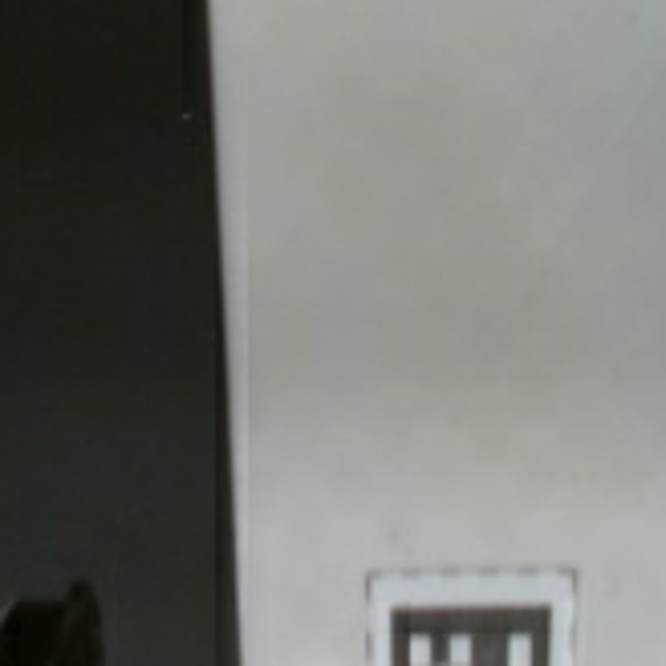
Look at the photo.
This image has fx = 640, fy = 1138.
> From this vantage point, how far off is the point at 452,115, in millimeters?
Somewhere near 68 millimetres.
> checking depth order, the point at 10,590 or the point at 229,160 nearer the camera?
The closer one is the point at 229,160.
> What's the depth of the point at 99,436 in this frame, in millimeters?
267 millimetres, roughly.
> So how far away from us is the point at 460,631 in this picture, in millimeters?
Roughly 78 millimetres from the viewpoint.
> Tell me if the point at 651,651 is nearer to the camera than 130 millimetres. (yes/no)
Yes
